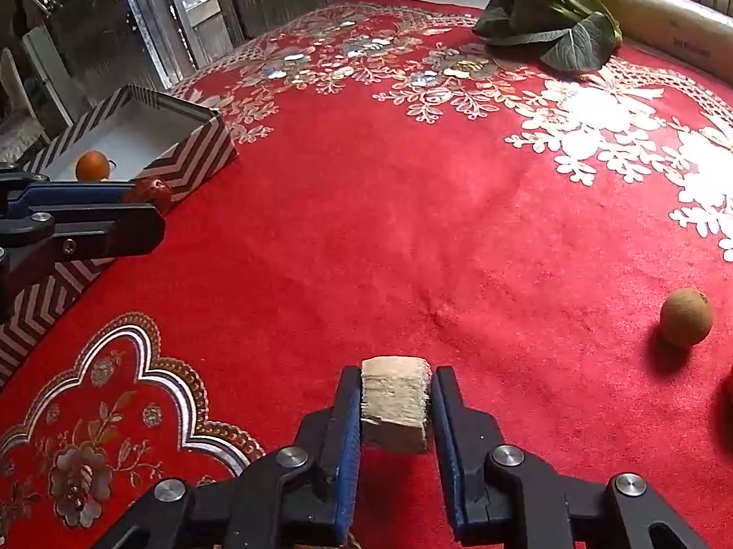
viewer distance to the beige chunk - 10.7 centimetres
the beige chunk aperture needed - 1.8 centimetres
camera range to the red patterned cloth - 20.6 centimetres
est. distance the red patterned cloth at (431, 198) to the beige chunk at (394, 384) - 12.4 centimetres
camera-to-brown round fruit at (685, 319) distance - 12.8 centimetres
